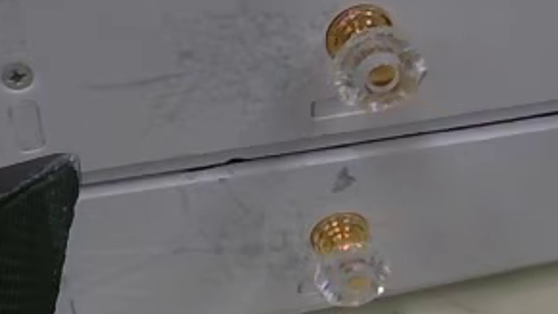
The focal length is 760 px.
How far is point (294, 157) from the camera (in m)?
0.18
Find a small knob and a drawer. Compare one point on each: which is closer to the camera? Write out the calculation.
Small knob: pixel (351, 272), depth ≈ 19.5 cm
Drawer: pixel (146, 54), depth ≈ 15.5 cm
Depths: 15.5 < 19.5
Answer: drawer
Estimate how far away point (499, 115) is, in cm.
18.8
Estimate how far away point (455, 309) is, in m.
0.21
